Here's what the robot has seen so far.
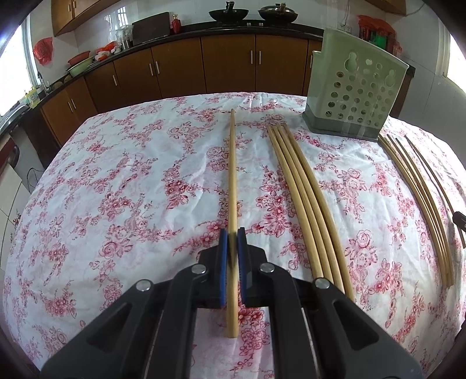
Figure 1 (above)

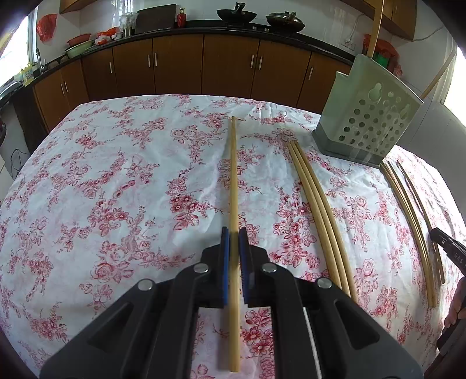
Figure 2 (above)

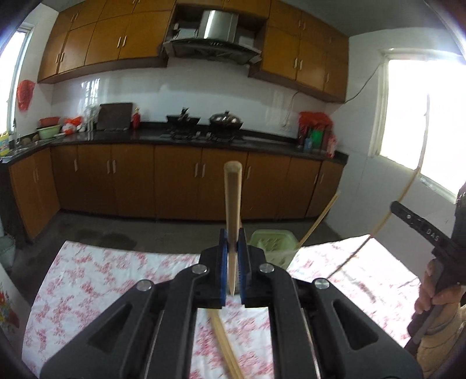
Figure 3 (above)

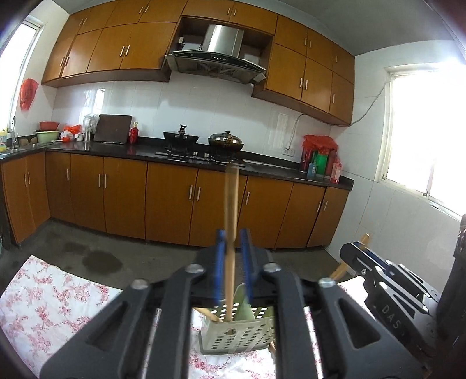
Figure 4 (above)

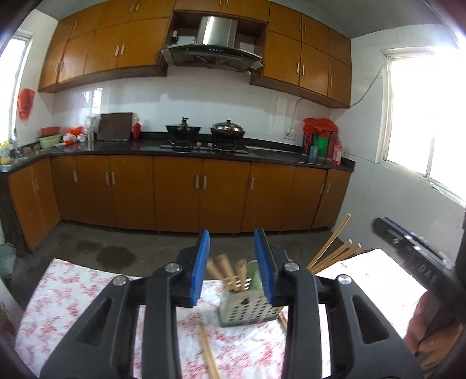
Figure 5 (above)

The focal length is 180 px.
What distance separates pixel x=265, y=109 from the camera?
approx. 1.829 meters
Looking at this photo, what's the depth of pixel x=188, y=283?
approx. 0.074 meters
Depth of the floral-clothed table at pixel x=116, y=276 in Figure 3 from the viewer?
approx. 0.328 meters
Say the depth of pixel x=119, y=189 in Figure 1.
approx. 0.168 meters
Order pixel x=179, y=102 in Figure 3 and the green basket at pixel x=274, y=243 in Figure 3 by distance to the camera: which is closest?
the green basket at pixel x=274, y=243 in Figure 3
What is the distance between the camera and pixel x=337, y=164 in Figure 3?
approx. 1.715 meters
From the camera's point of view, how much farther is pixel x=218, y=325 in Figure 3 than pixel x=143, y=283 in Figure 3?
approx. 0.214 meters
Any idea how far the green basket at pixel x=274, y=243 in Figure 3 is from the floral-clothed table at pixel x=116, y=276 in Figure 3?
approx. 0.387 meters
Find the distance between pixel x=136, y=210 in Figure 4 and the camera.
approx. 1.279 meters
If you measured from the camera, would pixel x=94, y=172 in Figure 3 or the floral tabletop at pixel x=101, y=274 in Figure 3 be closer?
the floral tabletop at pixel x=101, y=274 in Figure 3
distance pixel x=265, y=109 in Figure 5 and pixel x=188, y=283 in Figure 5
approx. 2.032 meters
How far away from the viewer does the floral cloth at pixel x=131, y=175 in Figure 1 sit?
approx. 0.180 meters
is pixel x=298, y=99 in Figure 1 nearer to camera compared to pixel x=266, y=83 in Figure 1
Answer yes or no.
yes
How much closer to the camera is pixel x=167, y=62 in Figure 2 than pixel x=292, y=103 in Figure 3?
0.918 meters
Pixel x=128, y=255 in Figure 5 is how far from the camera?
approx. 1.188 meters
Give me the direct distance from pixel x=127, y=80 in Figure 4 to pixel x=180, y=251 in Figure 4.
approx. 1.814 meters
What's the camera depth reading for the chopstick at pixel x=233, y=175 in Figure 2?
approx. 0.169 meters
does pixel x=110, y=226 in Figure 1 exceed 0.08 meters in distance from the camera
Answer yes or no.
yes
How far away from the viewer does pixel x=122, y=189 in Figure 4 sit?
approx. 1.201 meters
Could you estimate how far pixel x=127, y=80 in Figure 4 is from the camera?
approx. 1.387 meters
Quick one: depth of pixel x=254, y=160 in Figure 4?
approx. 1.935 meters
